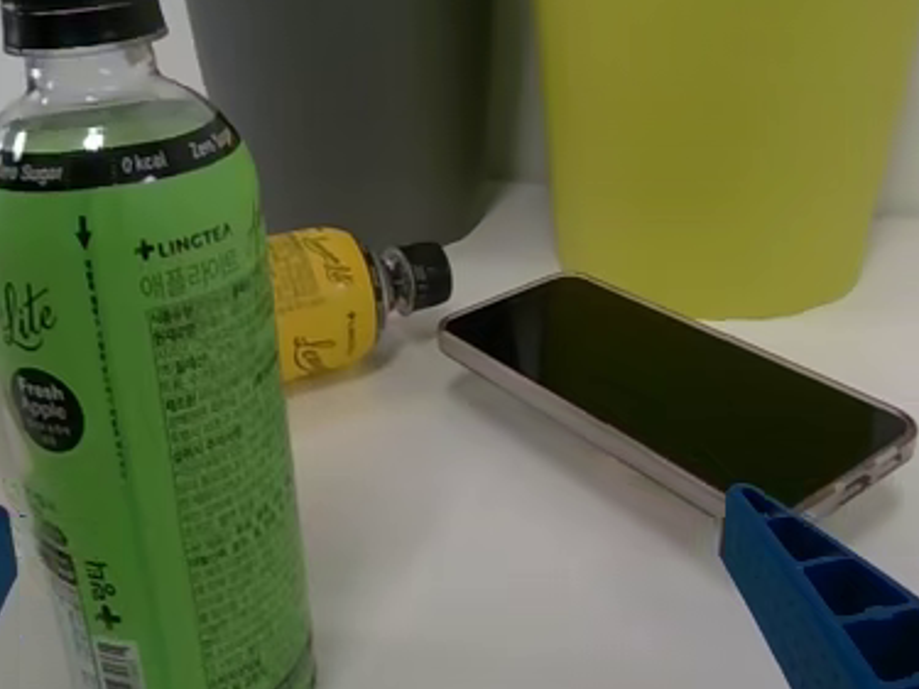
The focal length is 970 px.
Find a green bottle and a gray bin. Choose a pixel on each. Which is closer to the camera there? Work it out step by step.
Green bottle: at (153, 442), depth ≈ 19.9 cm
Gray bin: at (334, 25), depth ≈ 49.1 cm
Compare the depths: 19.9 < 49.1
Answer: green bottle
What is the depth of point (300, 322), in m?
0.41
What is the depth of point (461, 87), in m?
0.55
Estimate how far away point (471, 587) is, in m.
0.31
